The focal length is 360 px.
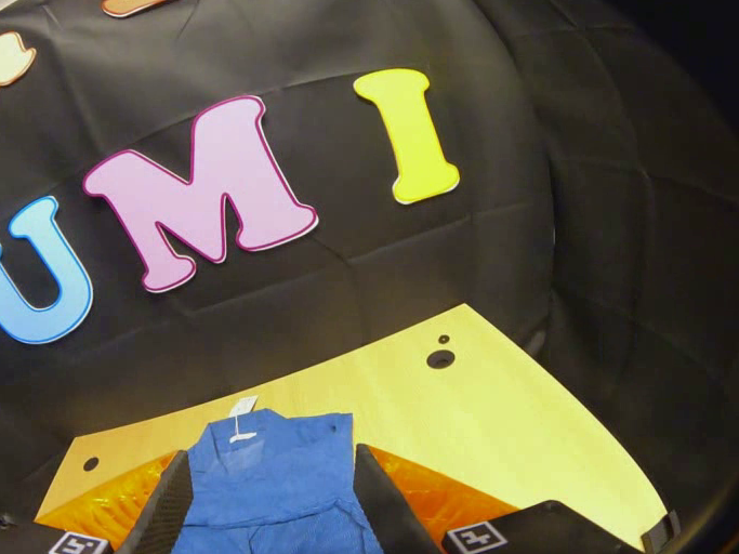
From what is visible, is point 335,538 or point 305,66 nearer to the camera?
point 335,538

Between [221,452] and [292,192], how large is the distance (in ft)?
1.862

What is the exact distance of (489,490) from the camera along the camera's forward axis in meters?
0.350

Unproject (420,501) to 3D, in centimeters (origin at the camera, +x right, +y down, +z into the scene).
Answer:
(2.4, 8.2, 9.3)

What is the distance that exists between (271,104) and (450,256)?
19.99 inches

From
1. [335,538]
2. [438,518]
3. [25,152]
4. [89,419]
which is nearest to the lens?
[438,518]

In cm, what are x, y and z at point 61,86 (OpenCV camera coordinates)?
(-51.8, -45.9, 36.3)

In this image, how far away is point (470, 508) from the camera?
87 millimetres

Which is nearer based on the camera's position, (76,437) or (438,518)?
(438,518)

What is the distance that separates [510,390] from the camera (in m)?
0.524

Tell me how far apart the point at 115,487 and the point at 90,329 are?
0.674m

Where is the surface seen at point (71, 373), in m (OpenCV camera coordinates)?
(-0.666, 0.243, 0.546)

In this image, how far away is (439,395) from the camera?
56.5cm

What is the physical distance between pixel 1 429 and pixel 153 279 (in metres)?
0.747

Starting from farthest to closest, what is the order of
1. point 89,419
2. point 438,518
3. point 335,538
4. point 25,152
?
1. point 89,419
2. point 25,152
3. point 335,538
4. point 438,518

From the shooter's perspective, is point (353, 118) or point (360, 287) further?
point (360, 287)

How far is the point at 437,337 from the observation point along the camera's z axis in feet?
2.418

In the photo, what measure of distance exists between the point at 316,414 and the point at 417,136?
640mm

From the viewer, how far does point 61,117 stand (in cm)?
39.0

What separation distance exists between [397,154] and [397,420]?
1.787 ft

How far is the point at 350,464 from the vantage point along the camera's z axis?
0.439m

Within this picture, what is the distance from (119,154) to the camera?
0.465m

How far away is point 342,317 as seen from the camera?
0.733 metres
